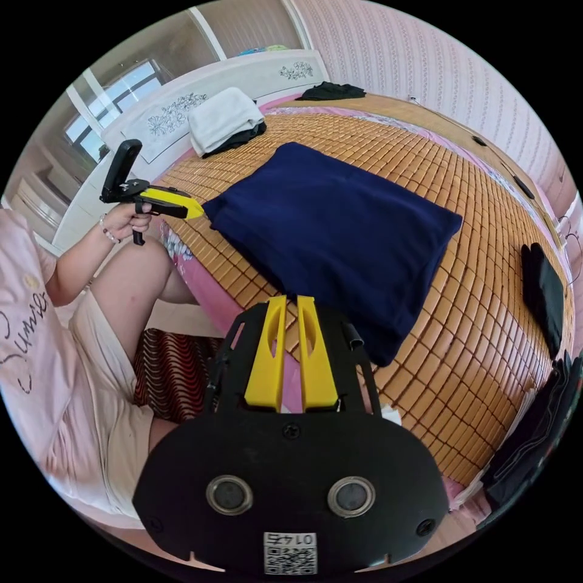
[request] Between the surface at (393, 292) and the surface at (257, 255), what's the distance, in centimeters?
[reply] 19.8 cm
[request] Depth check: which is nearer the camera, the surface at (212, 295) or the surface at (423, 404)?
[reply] The surface at (423, 404)
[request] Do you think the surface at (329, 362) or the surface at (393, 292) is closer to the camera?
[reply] The surface at (329, 362)
